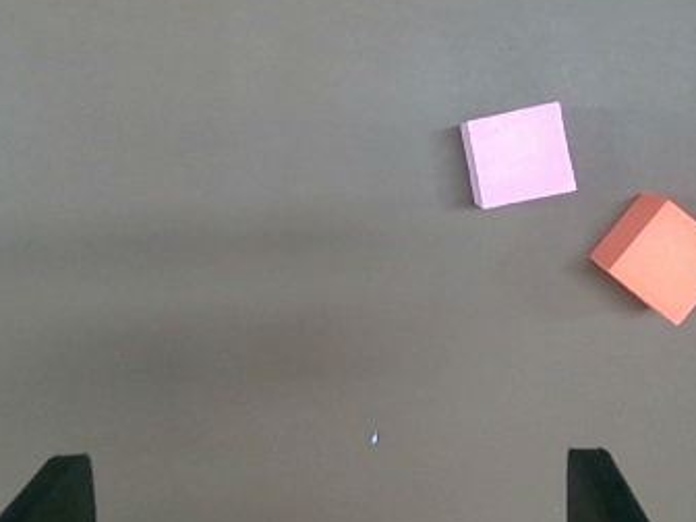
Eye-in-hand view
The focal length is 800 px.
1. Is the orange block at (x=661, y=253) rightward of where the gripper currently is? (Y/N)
Y
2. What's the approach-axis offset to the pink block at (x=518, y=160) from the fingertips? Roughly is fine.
37 centimetres
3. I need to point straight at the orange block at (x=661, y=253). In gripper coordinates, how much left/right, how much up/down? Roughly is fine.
20 centimetres right and 4 centimetres down
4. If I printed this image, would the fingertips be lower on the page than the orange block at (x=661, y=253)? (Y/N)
Y
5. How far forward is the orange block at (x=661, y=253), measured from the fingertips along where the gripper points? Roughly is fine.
36 centimetres
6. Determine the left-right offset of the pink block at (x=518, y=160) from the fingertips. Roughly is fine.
10 centimetres right
